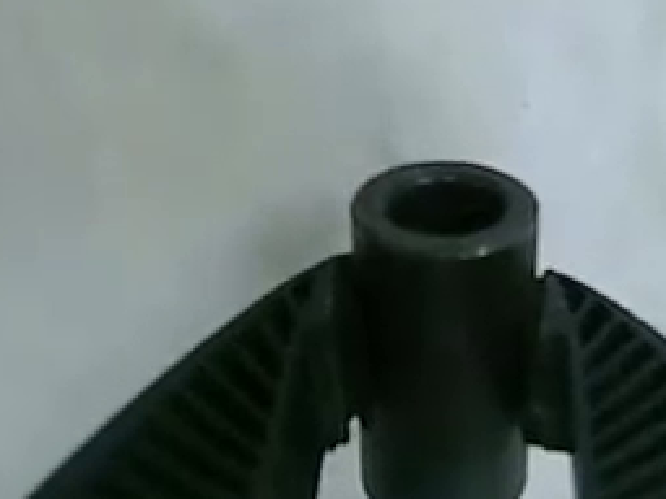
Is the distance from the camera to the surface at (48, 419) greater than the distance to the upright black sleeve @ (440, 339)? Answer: yes
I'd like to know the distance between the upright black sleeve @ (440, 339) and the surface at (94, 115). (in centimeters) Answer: roughly 5 cm
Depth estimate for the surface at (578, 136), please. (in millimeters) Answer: About 138 mm.
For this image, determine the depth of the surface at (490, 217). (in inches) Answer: I'd estimate 5 in.
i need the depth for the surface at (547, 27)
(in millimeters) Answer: Depth: 134 mm.
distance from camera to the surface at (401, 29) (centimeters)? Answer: Somewhere near 14 cm.
